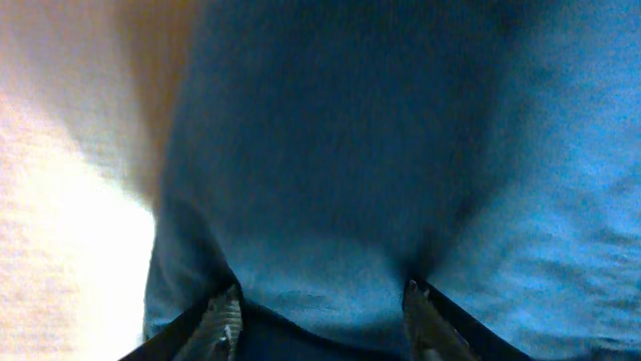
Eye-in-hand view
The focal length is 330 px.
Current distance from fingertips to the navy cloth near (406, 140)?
0.053 meters
